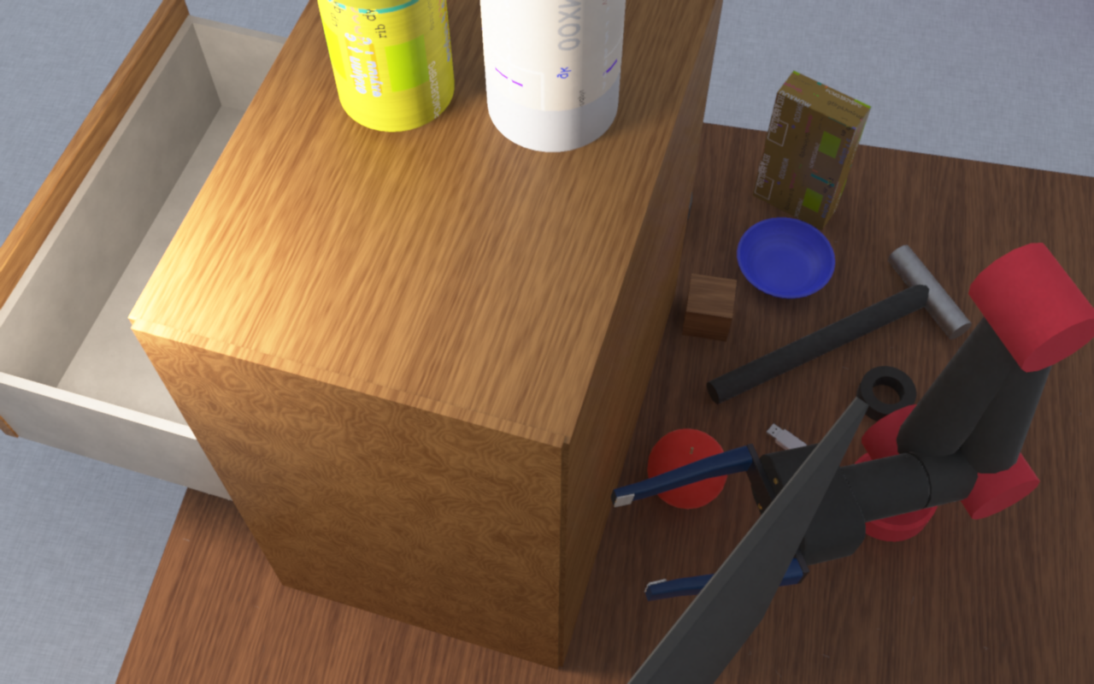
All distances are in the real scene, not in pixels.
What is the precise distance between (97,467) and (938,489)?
138.8cm

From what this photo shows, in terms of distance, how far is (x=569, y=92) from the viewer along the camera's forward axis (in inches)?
28.97

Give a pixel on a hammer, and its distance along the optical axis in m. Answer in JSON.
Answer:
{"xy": [851, 327], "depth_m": 1.229}

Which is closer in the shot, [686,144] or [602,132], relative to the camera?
[602,132]

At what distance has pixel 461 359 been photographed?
704 millimetres

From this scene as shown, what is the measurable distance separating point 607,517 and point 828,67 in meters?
1.47

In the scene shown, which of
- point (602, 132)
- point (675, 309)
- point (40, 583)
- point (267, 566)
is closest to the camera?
point (602, 132)

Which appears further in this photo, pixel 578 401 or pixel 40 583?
pixel 40 583

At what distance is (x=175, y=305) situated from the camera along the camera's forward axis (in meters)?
0.72

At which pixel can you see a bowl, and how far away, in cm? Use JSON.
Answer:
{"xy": [785, 257], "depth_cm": 129.8}

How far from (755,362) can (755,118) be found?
1167 millimetres

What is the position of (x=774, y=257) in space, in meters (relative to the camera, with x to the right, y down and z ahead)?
(0.248, -0.092, 1.298)

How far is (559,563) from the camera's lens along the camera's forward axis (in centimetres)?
83.6

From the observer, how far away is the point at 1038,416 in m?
1.20

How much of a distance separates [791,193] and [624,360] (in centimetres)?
50.1

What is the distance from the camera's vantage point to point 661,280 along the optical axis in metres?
1.04

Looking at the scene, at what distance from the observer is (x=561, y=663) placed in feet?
3.50

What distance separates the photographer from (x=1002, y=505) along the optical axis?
3.420 ft

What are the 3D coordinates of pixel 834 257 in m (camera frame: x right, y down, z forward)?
(0.307, -0.090, 1.272)
